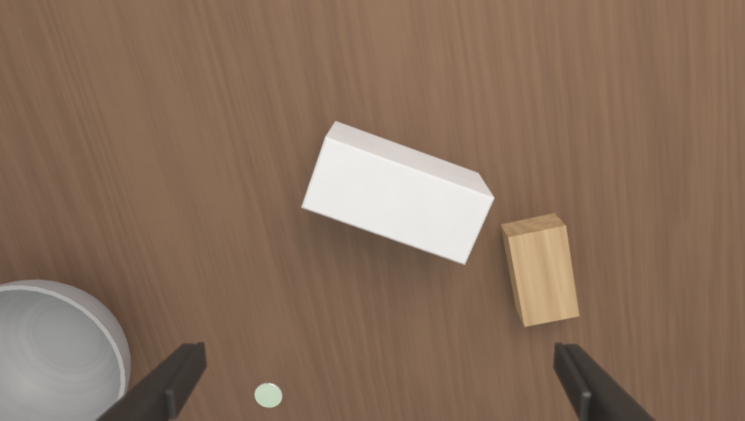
- In your own frame, how far and which ways do you need to move to touch the block seen at (x=398, y=193)? A rough figure will do. Say it as you would aloud.
- Right: one centimetre, then up: zero centimetres, then forward: seventeen centimetres
- How far is point (x=683, y=215) in front of your fingers, counting only the gripper's forward direction? A rough figure will do. Say it as you would aloud.
- Twenty-four centimetres
- How far in front of the tool tip does the block seen at (x=540, y=269) sit along the approach axis, ignoring sideways offset? A rough figure will do. Say it as you would aloud.
- Twenty-one centimetres
- would 40 centimetres of forward travel leave the gripper short of the bowl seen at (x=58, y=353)
- No
